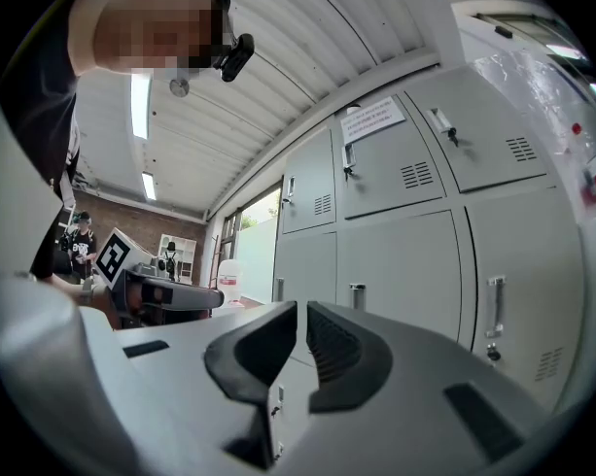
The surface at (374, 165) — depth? 0.36 metres
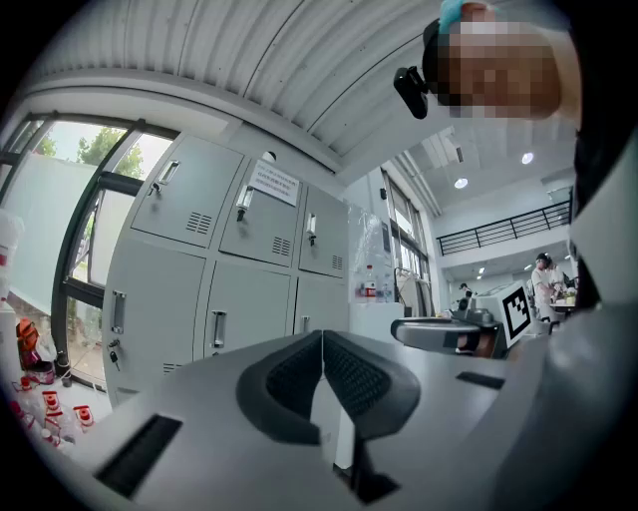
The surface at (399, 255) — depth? 2.86 metres
